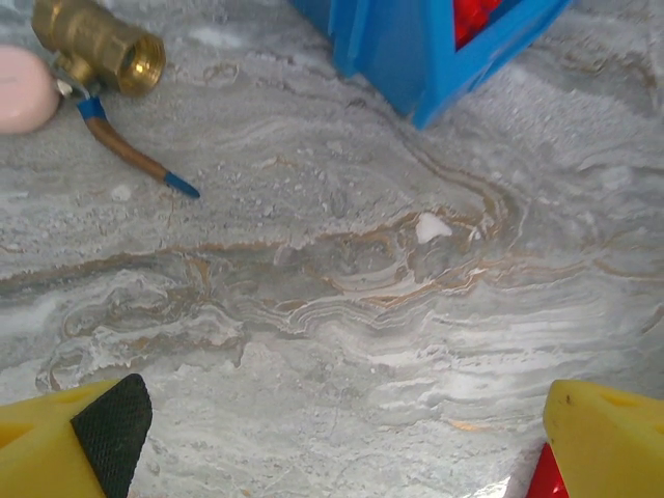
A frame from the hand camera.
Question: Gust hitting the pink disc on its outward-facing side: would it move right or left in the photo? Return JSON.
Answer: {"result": "right"}

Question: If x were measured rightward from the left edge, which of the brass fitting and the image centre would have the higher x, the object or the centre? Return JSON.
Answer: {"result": "the centre"}

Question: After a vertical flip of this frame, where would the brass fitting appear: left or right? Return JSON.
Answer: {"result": "left"}

